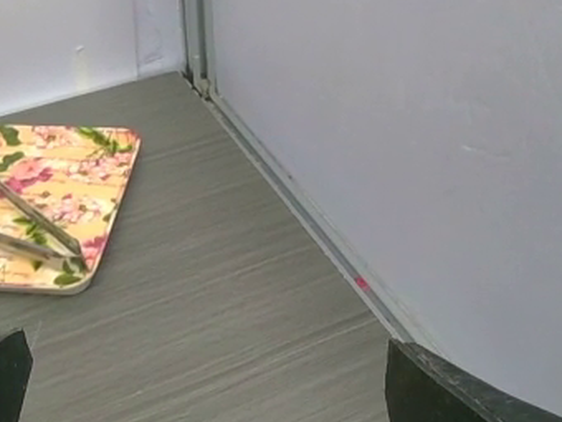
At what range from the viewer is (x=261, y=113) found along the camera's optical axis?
0.681 m

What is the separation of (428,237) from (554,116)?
0.482 feet

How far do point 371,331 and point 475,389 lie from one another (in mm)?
368

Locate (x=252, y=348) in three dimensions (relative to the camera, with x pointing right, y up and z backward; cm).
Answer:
(-2.1, -9.8, -45.8)

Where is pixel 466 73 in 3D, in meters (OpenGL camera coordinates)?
(0.109, 0.080, -0.406)

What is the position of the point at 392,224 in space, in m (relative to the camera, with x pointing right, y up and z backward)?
(0.086, -0.011, -0.520)

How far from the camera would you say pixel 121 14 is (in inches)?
28.37

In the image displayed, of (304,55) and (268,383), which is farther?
(304,55)

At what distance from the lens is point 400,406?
138 mm

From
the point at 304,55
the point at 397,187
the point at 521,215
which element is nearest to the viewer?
the point at 521,215

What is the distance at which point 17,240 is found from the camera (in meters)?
0.519

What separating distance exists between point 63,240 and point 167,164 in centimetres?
14.0

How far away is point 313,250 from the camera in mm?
534

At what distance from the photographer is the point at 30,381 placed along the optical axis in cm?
42.7

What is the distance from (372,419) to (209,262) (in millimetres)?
183

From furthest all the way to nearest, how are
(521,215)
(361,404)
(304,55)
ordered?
(304,55), (361,404), (521,215)

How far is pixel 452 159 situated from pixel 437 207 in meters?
0.041

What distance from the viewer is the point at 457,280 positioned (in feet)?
1.524

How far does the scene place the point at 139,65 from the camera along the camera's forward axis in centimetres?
76.6

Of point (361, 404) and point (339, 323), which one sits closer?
point (361, 404)

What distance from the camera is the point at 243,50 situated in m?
0.679

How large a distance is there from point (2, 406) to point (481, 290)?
0.369 m

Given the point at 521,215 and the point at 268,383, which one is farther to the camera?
the point at 268,383
